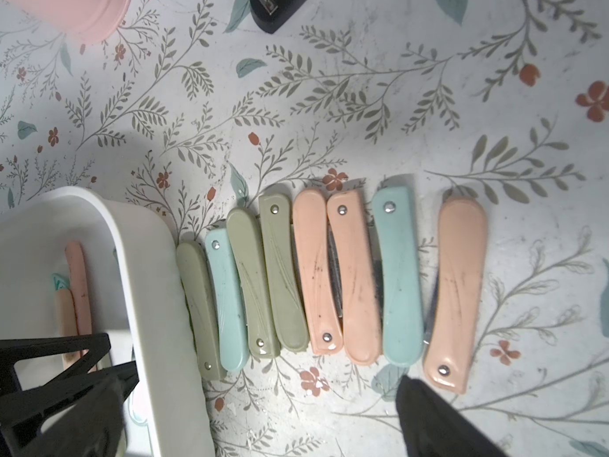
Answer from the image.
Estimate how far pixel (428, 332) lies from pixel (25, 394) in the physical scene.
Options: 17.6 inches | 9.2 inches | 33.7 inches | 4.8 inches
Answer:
9.2 inches
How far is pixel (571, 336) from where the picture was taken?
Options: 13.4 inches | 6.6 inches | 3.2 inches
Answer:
6.6 inches
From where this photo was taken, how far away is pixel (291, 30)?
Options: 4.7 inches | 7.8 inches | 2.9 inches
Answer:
7.8 inches
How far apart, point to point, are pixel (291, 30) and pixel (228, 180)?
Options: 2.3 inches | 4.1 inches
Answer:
4.1 inches
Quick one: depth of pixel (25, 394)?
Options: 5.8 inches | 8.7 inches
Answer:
5.8 inches
